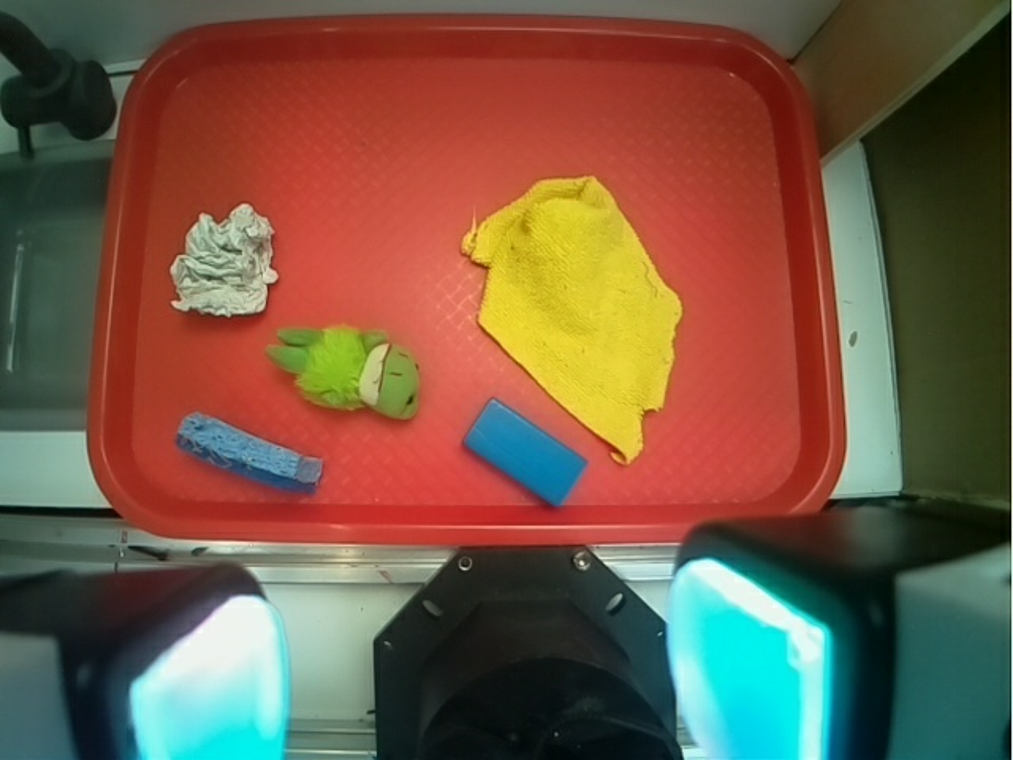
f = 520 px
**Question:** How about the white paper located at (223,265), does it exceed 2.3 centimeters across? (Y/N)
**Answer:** Y

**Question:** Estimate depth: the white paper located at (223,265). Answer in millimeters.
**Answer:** I'd estimate 278 millimeters.

